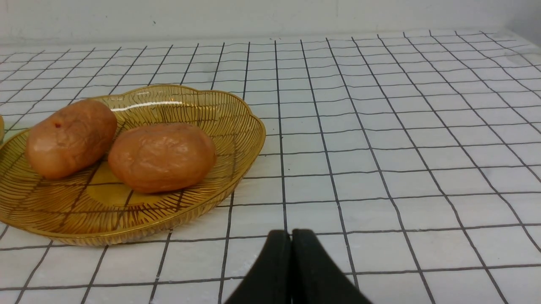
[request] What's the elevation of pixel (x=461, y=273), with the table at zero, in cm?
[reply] 0.0cm
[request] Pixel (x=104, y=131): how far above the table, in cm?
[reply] 3.9cm
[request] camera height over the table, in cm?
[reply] 23.5cm
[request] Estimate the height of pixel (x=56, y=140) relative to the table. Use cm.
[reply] 5.2cm
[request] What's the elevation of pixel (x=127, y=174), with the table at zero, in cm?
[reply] 4.0cm
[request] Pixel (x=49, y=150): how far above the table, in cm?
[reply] 4.6cm
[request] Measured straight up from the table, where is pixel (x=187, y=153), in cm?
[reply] 5.2cm
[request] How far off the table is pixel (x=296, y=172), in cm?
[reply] 0.0cm
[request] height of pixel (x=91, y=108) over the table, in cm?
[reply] 6.0cm
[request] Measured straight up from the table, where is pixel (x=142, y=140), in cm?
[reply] 6.2cm
